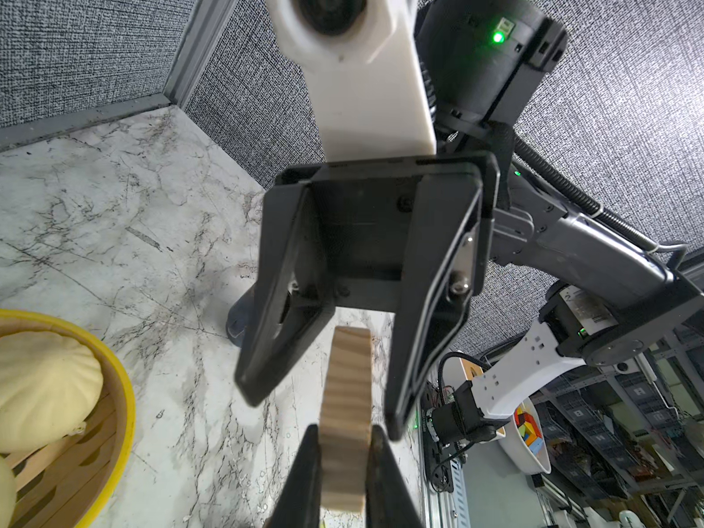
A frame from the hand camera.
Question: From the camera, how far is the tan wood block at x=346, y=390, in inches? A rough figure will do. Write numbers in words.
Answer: Three inches.

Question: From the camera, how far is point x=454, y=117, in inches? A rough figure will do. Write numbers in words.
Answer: Seven inches.

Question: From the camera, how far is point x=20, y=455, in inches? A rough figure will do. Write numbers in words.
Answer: Eight inches.

